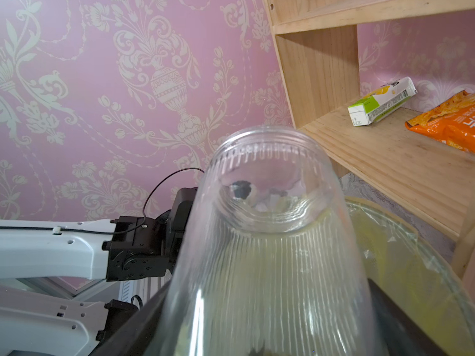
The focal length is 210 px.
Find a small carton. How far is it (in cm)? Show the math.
Pixel: (385, 99)
Edges: (352, 121), (412, 82)
Size in the image = sqrt((412 - 352)^2 + (121 - 82)^2) = 72 px
Actual size ≈ 14.9 cm
Distance = focal length * actual size / size in the image = 210 * 14.9 / 72 = 43.5 cm
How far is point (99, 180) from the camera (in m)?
0.56
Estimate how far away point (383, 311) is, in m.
0.07
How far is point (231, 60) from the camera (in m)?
0.57
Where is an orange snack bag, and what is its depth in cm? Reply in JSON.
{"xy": [460, 122], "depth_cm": 29.9}
